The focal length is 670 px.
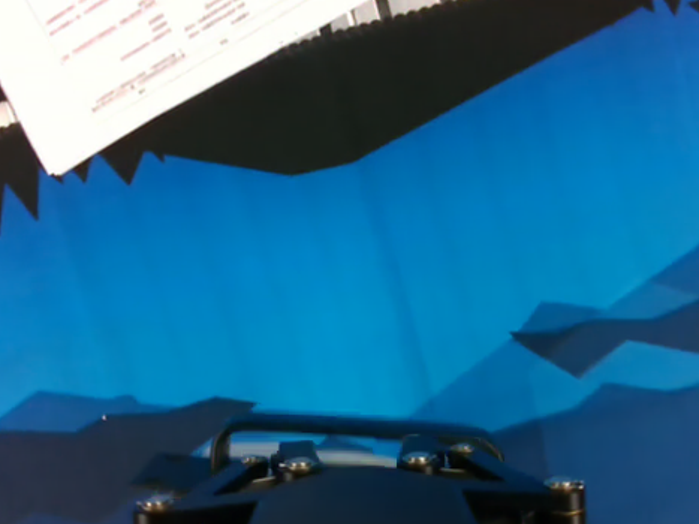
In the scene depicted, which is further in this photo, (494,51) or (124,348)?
(124,348)

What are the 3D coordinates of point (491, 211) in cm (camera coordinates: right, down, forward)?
(9.5, -3.3, 44.8)

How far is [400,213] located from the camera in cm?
45.3

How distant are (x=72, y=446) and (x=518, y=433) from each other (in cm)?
31.6

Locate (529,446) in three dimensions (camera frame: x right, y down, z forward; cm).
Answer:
(12.3, 12.7, 46.0)

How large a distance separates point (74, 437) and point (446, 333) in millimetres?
276

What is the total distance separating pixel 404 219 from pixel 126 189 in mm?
191

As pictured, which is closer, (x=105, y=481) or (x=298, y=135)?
(x=298, y=135)

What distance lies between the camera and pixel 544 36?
0.43m

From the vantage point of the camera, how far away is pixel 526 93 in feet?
1.44

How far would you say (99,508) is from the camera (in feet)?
1.61

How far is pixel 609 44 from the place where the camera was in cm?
43.1

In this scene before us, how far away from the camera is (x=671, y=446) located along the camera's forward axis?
1.481 ft

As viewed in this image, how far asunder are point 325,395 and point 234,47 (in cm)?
24.3

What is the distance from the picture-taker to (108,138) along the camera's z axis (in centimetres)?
46.6

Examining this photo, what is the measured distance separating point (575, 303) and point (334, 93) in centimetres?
21.3

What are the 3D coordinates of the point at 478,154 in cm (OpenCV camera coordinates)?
(8.5, -7.1, 44.5)

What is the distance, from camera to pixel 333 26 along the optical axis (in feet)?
1.46

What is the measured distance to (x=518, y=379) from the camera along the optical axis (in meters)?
0.46

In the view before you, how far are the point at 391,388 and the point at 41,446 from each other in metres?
0.26
